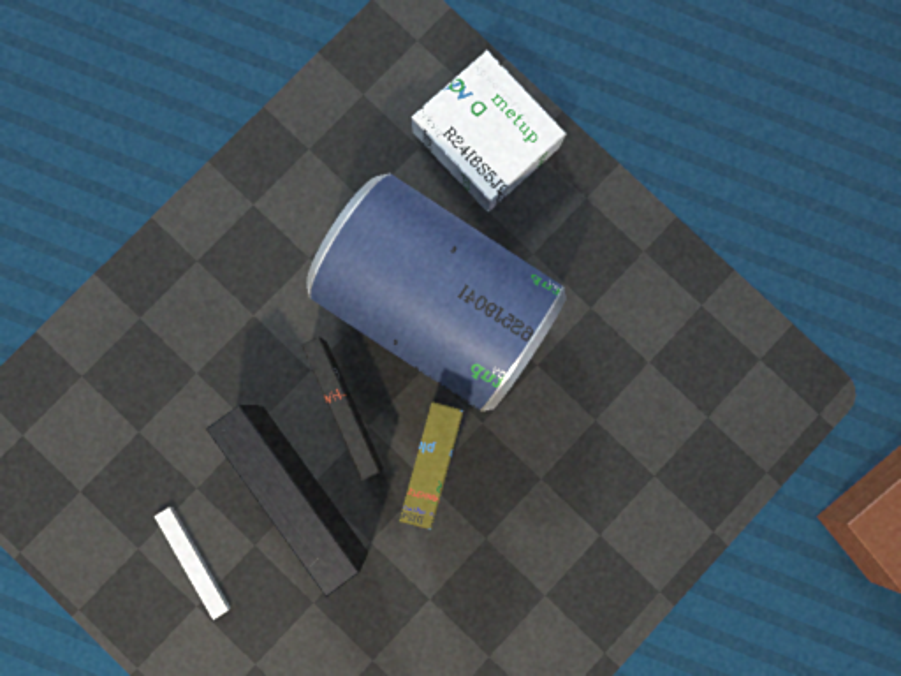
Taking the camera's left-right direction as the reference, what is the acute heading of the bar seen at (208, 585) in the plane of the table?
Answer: 59 degrees
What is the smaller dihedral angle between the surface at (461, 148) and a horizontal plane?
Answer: 0 degrees
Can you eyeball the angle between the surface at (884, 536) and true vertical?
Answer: 90 degrees
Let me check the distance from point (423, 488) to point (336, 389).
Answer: 3.0 inches
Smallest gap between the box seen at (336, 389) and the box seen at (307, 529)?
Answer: 0.9 inches
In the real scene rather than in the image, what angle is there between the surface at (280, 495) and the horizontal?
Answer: 0 degrees
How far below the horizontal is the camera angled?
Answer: 85 degrees
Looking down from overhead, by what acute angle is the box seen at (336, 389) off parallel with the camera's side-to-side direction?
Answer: 65 degrees
